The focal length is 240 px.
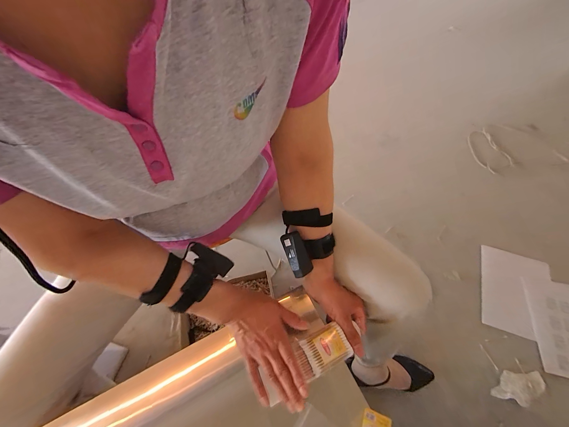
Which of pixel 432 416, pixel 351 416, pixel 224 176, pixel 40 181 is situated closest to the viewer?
pixel 40 181

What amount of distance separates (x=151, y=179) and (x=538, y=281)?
4.175 ft

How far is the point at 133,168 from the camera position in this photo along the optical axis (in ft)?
0.690

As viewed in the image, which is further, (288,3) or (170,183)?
(170,183)

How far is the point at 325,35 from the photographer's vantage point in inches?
8.28

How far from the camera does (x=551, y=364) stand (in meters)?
0.754

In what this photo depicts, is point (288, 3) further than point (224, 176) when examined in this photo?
No

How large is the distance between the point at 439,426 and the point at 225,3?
111.0 centimetres

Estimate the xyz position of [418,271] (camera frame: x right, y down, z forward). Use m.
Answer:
(0.245, 0.106, 0.441)

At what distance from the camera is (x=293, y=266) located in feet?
1.263

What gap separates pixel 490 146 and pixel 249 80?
4.723 feet

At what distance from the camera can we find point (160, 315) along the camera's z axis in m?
0.886

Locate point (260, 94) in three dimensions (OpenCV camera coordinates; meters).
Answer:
(-0.022, -0.108, 0.219)

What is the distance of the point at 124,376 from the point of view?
0.793 m

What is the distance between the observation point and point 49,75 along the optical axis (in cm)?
12.4

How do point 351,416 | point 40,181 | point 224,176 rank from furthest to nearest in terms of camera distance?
point 351,416, point 224,176, point 40,181

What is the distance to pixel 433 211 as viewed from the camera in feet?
3.981

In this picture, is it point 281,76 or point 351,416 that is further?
point 351,416

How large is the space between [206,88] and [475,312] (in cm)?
106.5

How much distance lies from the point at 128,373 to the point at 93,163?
0.916 m

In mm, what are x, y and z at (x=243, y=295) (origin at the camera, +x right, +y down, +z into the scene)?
(-68, 135, 399)

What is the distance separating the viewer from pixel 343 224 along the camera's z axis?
0.471 metres
